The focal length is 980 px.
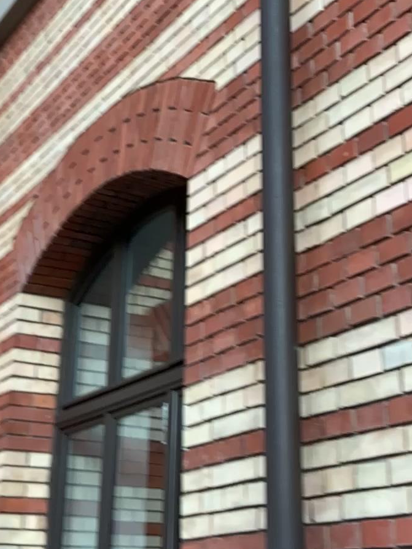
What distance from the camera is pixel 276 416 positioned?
259cm

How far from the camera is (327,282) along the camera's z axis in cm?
271

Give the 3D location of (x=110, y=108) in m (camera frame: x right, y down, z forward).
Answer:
(-0.42, -0.73, 4.27)

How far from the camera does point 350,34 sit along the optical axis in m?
2.86

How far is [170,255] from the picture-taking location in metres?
4.05

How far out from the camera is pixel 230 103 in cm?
340

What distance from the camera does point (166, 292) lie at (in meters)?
4.03

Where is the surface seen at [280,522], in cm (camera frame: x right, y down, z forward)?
(19, 61, 249)

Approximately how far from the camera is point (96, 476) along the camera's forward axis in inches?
191

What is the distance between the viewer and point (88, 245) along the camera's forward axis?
16.1ft

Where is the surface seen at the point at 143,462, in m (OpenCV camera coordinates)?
(-0.26, 0.77, 4.10)

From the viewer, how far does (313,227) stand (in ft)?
9.21
